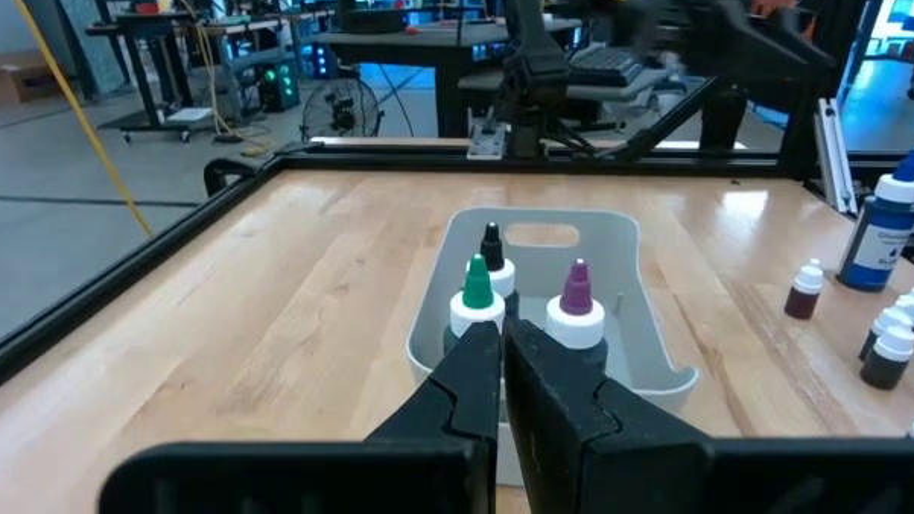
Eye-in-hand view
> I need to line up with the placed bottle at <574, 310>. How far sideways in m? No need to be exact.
To line the gripper up with the placed bottle at <574, 310>, it needs to move 0.05 m to the right.
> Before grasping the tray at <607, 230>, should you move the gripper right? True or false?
true
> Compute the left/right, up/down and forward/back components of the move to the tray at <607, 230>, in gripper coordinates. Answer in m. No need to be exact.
The TCP reaches the tray at <607, 230> after a tool-frame translation of 0.11 m to the right, 0.06 m down and 0.26 m forward.
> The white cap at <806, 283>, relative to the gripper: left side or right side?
To line up with the white cap at <806, 283>, the gripper must shift right.
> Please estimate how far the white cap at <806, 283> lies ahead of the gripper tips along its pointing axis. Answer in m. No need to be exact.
Only counting the approach direction, the white cap at <806, 283> is forward of the fingertip plane by 0.25 m.
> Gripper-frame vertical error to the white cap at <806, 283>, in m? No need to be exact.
The gripper's vertical error to the white cap at <806, 283>, expressed in its own frame, is 0.10 m down.
